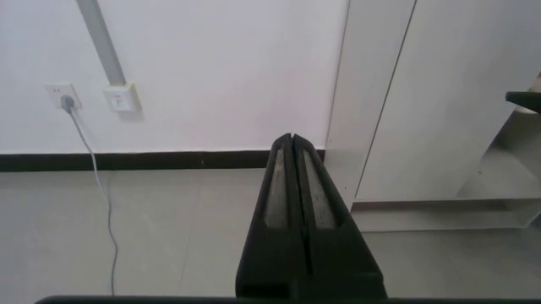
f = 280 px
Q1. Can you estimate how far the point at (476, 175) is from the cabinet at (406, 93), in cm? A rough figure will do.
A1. It comes to 40 cm.

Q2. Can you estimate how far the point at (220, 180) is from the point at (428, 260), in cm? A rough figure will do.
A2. It comes to 57 cm.

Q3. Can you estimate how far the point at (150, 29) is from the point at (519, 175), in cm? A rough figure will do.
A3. It comes to 92 cm.

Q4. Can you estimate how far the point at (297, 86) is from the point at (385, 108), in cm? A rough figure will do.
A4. It comes to 29 cm.

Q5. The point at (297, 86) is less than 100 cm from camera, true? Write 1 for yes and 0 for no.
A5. 1

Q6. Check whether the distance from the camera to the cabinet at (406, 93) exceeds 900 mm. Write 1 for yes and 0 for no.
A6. 0

